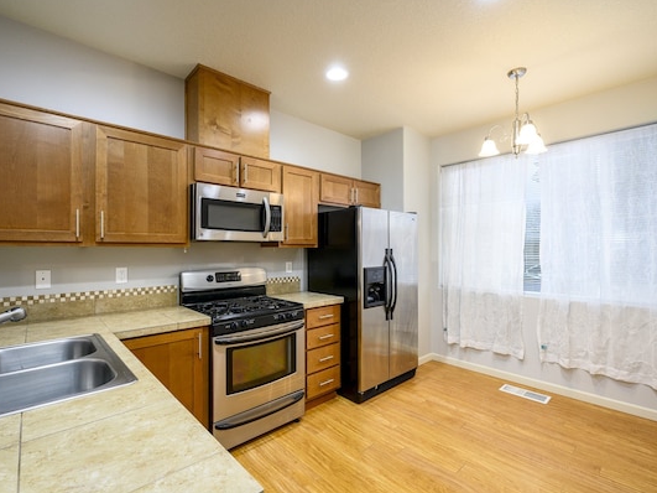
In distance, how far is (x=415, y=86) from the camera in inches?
112

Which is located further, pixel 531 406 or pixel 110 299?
pixel 531 406

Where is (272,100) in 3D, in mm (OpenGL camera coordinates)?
(-537, 1394, -3143)

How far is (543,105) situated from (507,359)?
2.61 meters

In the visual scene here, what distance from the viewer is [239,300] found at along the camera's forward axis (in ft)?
9.36

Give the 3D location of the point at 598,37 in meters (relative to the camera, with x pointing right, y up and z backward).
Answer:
(1.77, 1.37, -2.19)

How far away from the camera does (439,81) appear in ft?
9.06

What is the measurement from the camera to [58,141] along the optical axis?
6.22ft

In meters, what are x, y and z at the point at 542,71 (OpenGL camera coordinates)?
(1.68, 1.37, -2.61)

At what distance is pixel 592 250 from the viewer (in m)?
3.01

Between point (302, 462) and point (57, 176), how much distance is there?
2319 millimetres

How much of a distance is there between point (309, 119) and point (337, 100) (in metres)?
0.55

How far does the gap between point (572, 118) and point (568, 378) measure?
2.45 meters

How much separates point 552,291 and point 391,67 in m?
2.58

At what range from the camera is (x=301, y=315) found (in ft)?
8.70

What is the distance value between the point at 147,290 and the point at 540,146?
116 inches

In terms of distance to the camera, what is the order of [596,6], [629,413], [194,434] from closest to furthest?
1. [194,434]
2. [596,6]
3. [629,413]

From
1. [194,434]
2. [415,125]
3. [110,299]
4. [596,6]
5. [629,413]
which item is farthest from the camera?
[415,125]

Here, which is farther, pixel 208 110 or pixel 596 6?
pixel 208 110

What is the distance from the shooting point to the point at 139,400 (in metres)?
1.03

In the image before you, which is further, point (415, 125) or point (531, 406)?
point (415, 125)

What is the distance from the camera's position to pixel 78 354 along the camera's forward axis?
1.71m

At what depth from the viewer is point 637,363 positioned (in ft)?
9.10
